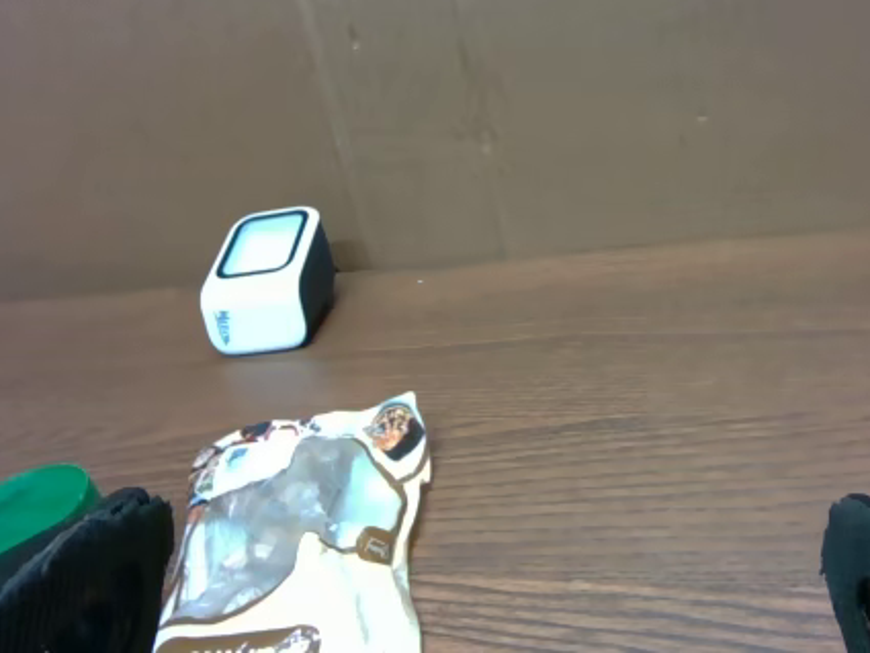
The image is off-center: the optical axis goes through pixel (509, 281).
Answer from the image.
**Question:** Relative to the point where the closed fingertips meet, find the position of the green-lidded jar along the camera axes x right, y down, z forward. Give the answer in centimeters.
**Answer:** [-20.7, 6.1, 19.9]

